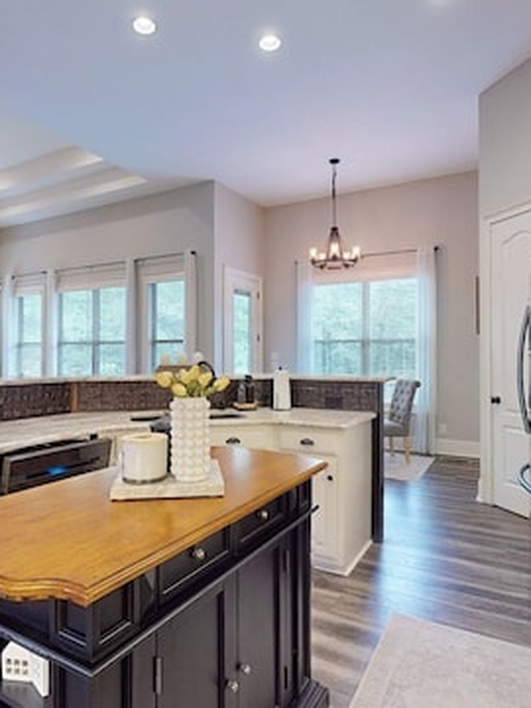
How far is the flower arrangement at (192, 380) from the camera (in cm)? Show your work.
Edges: (161, 388), (226, 376)
Actual size ≈ 20.6 cm
Apparent size = √((226 − 161)² + (388 − 376)²) = 66 px
Focal length ≈ 500 px
Depth = focal length × actual size / apparent size = 500 × 20.6 / 66 = 156.1 cm
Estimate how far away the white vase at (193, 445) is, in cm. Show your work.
Edges: (189, 397), (190, 482)
Actual size ≈ 26.4 cm
Apparent size = √((190 − 189)² + (482 − 397)²) = 85 px
Depth = focal length × actual size / apparent size = 500 × 26.4 / 85 = 155.3 cm
